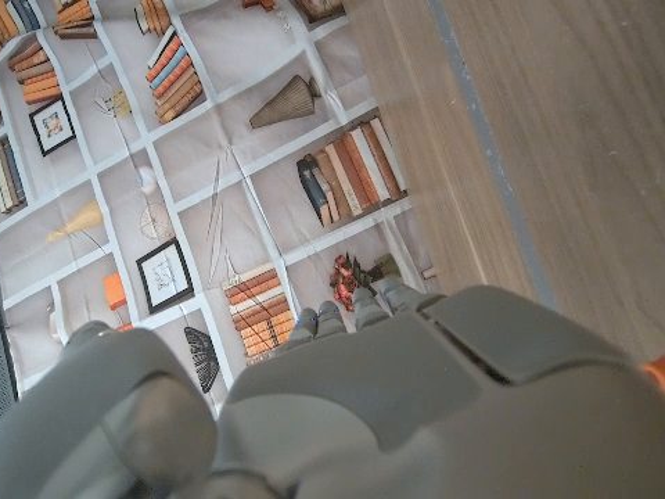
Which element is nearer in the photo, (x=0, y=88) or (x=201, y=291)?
(x=201, y=291)

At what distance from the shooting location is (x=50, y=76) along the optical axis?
621 mm

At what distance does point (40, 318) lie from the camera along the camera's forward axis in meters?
0.556

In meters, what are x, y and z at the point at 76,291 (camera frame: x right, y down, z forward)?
(-0.530, 0.080, 0.559)

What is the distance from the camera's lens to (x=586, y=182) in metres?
0.203

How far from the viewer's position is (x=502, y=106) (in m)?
0.251

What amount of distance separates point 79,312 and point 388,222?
2.060 feet

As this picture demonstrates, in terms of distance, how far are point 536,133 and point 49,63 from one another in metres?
0.940

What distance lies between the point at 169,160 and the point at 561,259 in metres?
0.615

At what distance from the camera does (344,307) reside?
0.533 metres

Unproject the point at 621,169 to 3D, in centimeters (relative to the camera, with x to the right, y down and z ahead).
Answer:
(14.1, -3.6, 18.1)

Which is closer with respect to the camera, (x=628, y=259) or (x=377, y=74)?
(x=628, y=259)

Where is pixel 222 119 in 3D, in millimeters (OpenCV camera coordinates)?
(-218, -233, 582)

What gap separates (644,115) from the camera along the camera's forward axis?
162 mm

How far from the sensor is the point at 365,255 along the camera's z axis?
54.3 centimetres

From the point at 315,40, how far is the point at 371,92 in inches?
5.47

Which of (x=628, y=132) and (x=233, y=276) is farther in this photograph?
(x=233, y=276)

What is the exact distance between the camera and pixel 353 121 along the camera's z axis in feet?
1.856

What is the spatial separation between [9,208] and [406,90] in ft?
2.777

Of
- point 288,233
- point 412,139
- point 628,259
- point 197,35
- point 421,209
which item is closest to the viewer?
point 628,259

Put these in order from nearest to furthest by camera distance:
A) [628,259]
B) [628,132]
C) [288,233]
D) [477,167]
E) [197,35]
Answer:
[628,132], [628,259], [477,167], [288,233], [197,35]

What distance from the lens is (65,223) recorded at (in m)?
0.579

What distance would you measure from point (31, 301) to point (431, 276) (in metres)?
0.804
